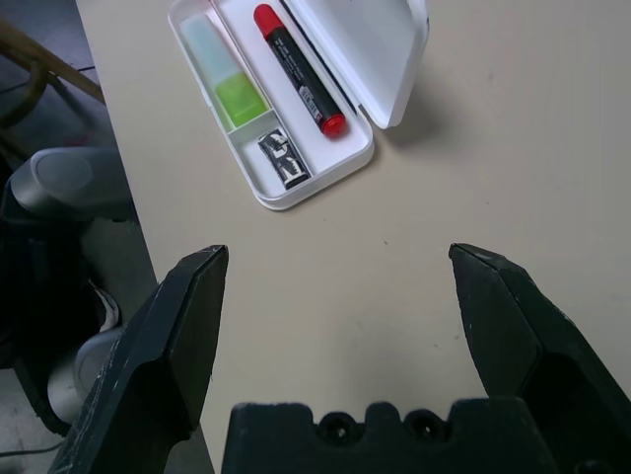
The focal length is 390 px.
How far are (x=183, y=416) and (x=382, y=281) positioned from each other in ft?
0.52

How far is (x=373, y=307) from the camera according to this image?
0.22 meters

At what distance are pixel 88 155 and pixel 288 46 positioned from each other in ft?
1.05

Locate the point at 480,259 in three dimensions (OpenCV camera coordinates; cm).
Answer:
(4.6, 0.6, 10.4)

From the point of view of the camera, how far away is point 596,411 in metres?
0.07

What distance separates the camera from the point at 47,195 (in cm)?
41.9

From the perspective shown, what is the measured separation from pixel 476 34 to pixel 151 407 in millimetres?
292

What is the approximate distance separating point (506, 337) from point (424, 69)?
0.23 metres

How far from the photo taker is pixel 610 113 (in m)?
0.23

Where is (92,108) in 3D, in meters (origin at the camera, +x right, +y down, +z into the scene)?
(-0.745, -0.436, 1.320)

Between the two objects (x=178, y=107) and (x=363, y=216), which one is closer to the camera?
(x=363, y=216)

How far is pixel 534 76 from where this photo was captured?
0.24m

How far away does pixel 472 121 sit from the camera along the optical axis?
24.6 cm

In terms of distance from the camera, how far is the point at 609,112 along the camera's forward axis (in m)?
0.23

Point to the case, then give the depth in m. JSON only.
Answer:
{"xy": [389, 59], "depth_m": 0.205}

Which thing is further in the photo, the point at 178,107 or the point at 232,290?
the point at 178,107

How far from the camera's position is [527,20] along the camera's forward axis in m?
0.26

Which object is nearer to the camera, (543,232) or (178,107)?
(543,232)
